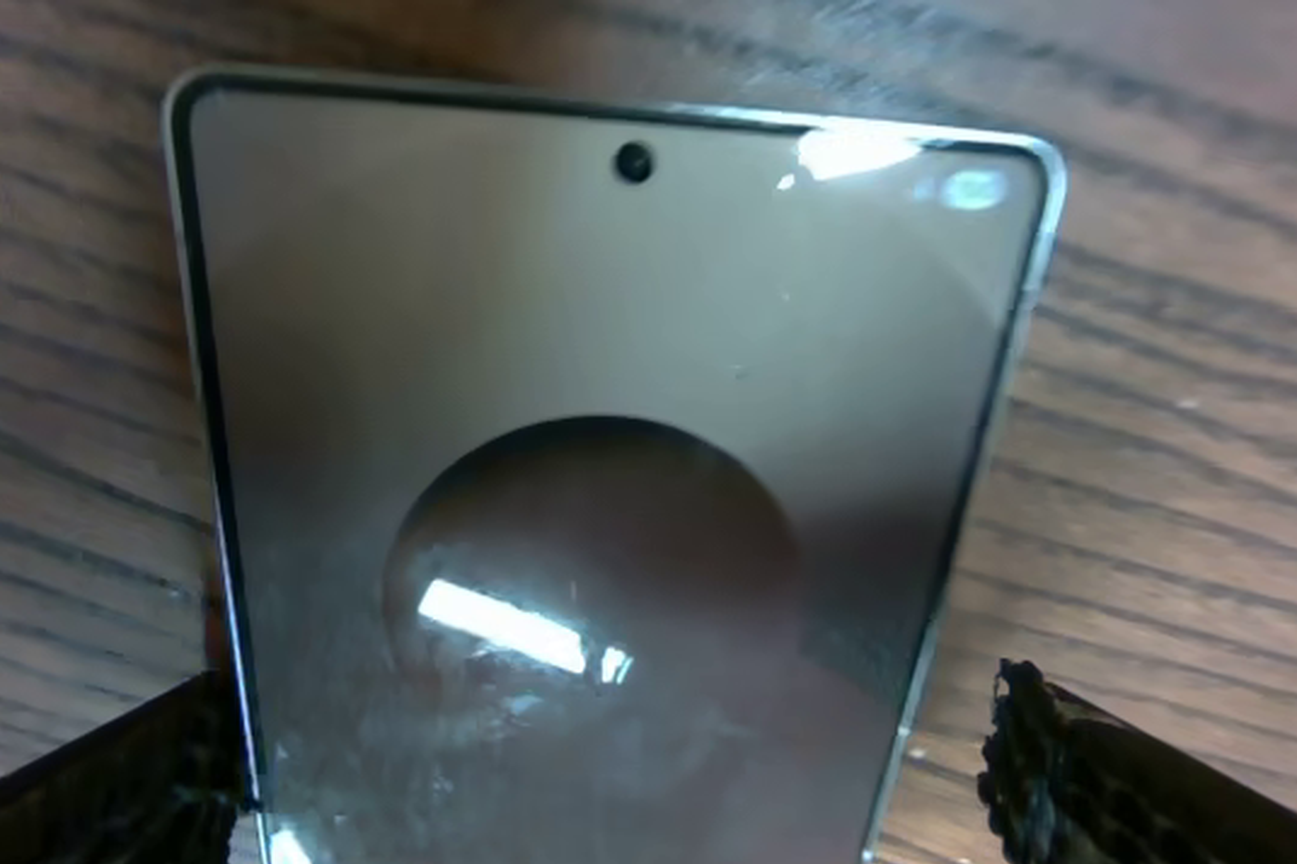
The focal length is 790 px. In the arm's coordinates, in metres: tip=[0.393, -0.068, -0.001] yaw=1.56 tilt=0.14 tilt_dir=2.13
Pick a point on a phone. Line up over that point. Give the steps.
Phone: at (608, 340)
Where the gripper would land: (614, 676)
Offset right in the image ≈ -0.001 m
Offset up in the image ≈ 0.045 m
Image right, in the arm's axes = (cos(yaw), sin(yaw)) = (cos(1.56), sin(1.56)) = (0.011, 1.000)
Image up, in the arm's axes = (-sin(yaw), cos(yaw)) = (-1.000, 0.011)
Move = offset right * image right + offset up * image up = -0.001 * (0.011, 1.000) + 0.045 * (-1.000, 0.011) = (-0.045, -0.001) m
Goal = tip + move = (0.393, -0.068) + (-0.045, -0.001) = (0.348, -0.069) m
Length of the move = sqrt((-0.045)^2 + (-0.001)^2) = 0.045 m
Lined up to begin with (within 0.02 m)? 0.045 >= 0.02, so no
